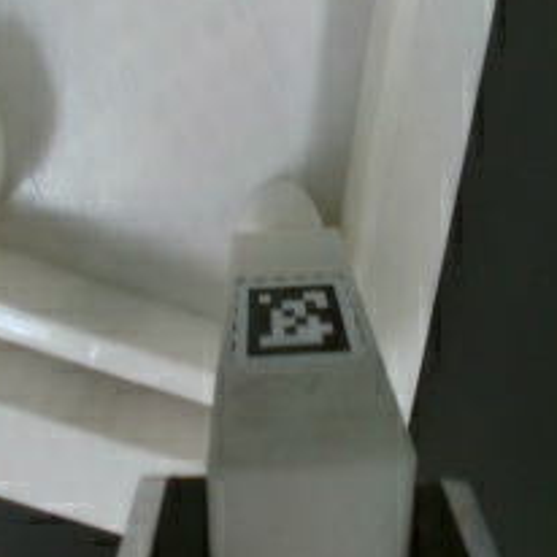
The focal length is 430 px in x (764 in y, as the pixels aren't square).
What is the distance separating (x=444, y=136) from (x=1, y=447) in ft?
0.479

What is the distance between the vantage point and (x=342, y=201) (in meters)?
0.151

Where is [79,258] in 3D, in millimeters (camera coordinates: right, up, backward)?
(-71, 4, -151)

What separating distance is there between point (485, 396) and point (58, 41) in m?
0.172

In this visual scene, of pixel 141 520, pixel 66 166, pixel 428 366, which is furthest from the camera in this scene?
pixel 428 366

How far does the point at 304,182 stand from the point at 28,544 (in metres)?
0.143

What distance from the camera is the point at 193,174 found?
5.81 inches

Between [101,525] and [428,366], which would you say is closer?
[101,525]

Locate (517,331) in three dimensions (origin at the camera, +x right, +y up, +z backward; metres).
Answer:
(0.092, -0.011, -0.167)

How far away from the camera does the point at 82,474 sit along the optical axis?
13.8cm

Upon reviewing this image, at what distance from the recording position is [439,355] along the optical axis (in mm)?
168

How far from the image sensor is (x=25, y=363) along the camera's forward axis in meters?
0.139

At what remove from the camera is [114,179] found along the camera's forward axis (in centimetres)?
14.7

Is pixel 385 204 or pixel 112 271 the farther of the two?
pixel 112 271

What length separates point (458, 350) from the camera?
0.167m

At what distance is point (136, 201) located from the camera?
148 mm

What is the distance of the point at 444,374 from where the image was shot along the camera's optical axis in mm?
169

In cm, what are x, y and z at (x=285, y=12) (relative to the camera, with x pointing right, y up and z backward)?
(0.2, 4.9, -13.9)

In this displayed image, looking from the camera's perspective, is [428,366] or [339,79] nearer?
[339,79]

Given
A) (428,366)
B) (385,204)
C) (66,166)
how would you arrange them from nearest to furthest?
(385,204) → (66,166) → (428,366)

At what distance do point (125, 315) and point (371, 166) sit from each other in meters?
0.086

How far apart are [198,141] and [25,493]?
0.086 m

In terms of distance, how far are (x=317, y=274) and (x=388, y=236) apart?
0.040 m
